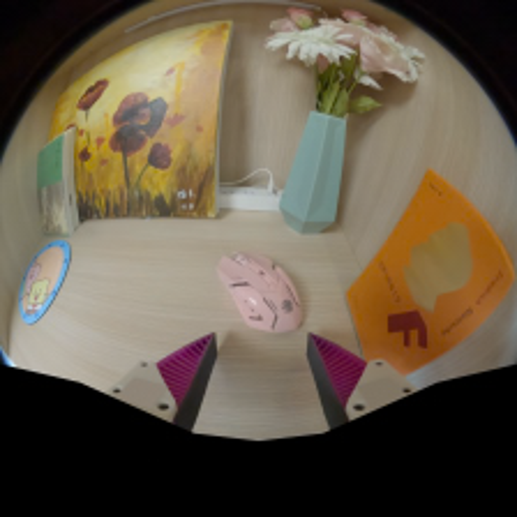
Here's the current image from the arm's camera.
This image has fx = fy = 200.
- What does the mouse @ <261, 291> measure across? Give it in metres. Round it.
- 0.06 m
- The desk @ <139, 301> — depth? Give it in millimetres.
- 215 mm
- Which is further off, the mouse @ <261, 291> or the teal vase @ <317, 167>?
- the teal vase
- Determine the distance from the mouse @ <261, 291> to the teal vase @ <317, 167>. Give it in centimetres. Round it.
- 18 cm
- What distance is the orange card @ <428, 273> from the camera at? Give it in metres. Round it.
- 0.12 m
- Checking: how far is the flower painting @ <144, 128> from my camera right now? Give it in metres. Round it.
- 0.24 m
